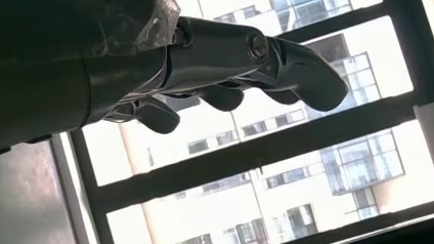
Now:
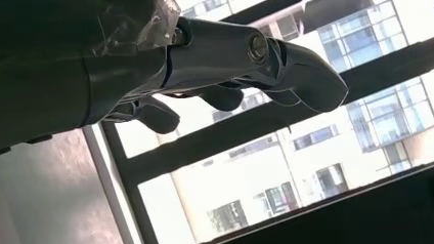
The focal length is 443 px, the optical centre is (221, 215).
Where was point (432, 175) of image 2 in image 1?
[380, 241]
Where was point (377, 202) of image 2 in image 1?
out of view
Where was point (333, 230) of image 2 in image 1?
out of view
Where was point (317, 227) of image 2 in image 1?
out of view
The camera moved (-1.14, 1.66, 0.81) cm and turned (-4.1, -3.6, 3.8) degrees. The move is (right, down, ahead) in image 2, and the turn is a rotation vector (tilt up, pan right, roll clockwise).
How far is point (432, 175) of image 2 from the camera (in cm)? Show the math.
Same point in image 1: (380, 241)
Lens distortion: small
Corrected for the turn = (380, 241) rotated by (4.1, 3.6, -3.8) degrees = (412, 198)
Disparity in y = 198 - 175 = 23 px
Pixels from centre = 198 - 215 = -17 px
Depth = (focal length * move down - pixels from centre * move ahead) / disparity = (443 * 1.66 - (-17) * 0.81) / 23 = (735.38 - (-13.77)) / 23 = 749.15 / 23 = 32.6 cm
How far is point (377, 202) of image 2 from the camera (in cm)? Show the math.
Same point in image 1: out of view, so can't triangulate
Estimated depth ≈ 33.1 cm
